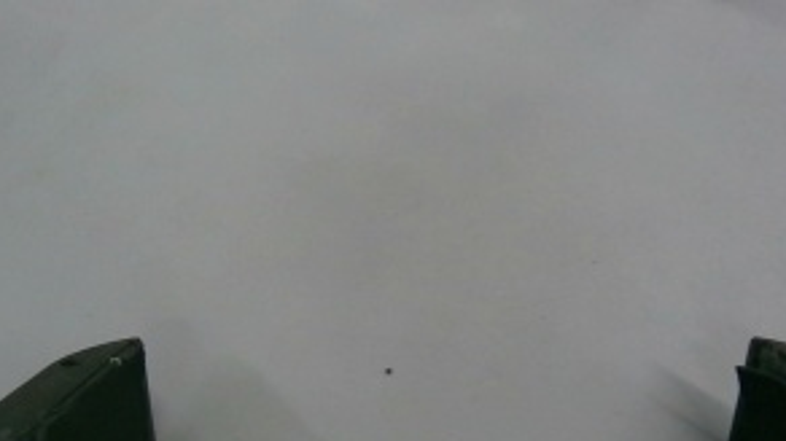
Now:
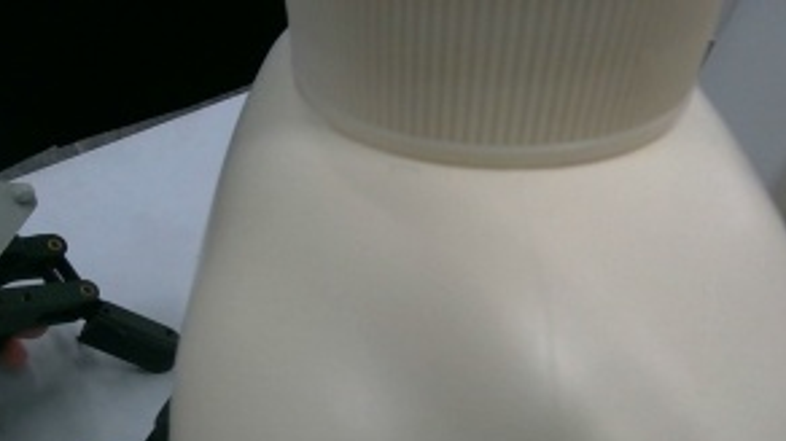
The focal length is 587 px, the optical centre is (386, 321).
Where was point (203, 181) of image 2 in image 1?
out of view
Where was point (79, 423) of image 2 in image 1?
out of view
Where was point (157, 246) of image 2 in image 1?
out of view
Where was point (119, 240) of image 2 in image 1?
out of view
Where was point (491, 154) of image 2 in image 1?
out of view
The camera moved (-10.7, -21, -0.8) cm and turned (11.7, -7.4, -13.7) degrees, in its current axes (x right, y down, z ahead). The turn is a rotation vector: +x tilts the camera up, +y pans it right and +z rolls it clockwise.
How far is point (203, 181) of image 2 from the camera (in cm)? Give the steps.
Match in image 1: out of view, so can't triangulate
Depth ≈ 34.2 cm
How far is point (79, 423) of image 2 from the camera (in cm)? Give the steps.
Match in image 1: out of view, so can't triangulate
Depth ≈ 25.0 cm
